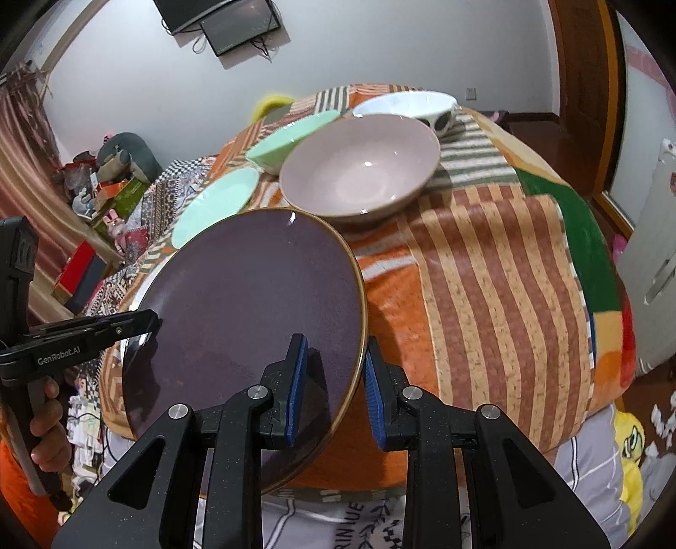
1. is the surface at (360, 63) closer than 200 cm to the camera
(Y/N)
Y
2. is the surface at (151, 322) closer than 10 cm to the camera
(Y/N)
N
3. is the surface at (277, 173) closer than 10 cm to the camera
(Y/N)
N
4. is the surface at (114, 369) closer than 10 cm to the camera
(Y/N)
N
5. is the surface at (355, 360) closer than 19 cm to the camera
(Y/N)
Y
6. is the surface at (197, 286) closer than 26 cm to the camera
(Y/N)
Y
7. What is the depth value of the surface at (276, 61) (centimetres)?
105.8 cm
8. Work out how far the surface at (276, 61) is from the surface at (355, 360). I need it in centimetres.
161.6 cm
